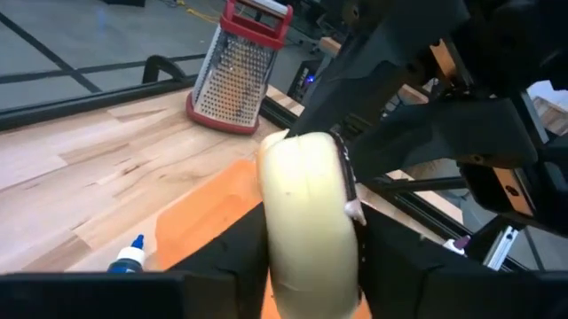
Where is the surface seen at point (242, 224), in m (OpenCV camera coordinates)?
(-0.012, 0.018, 0.082)

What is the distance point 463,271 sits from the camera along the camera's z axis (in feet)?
0.18

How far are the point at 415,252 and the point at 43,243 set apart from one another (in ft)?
1.23

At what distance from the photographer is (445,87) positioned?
0.13m

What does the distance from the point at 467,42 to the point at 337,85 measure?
58mm

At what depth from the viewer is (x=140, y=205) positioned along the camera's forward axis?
0.38 metres

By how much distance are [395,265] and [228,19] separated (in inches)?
19.68

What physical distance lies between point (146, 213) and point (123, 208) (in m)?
0.03

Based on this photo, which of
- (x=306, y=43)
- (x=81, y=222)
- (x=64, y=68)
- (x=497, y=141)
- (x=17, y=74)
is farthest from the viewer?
(x=306, y=43)

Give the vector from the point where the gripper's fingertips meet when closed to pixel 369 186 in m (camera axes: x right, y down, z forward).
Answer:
(0.182, 0.037, 0.549)

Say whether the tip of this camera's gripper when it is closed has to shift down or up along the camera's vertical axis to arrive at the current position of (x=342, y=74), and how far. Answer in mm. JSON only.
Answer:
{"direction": "up", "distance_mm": 51}

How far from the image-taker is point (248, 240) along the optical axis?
72mm

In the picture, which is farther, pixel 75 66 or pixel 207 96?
pixel 75 66

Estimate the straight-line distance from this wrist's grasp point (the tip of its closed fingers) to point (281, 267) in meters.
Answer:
0.03

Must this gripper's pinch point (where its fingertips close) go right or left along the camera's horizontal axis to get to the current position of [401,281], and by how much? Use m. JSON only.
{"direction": "right", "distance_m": 0.017}

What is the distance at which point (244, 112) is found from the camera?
22.73 inches

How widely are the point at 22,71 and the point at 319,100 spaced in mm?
2340

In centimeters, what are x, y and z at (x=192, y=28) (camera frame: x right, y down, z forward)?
(-112.0, -159.6, 341.1)

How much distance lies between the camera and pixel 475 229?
0.65 meters

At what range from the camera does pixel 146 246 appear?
343 millimetres

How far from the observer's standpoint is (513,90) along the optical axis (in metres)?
0.11

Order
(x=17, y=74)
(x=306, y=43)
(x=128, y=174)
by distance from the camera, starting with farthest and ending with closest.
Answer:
(x=306, y=43), (x=17, y=74), (x=128, y=174)

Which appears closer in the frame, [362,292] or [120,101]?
[362,292]

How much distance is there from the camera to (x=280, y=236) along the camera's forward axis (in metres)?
0.08

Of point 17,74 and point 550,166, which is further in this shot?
point 17,74

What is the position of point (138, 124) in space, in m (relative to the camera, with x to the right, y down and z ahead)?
(-0.258, -0.066, 0.502)

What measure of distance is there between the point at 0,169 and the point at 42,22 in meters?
2.65
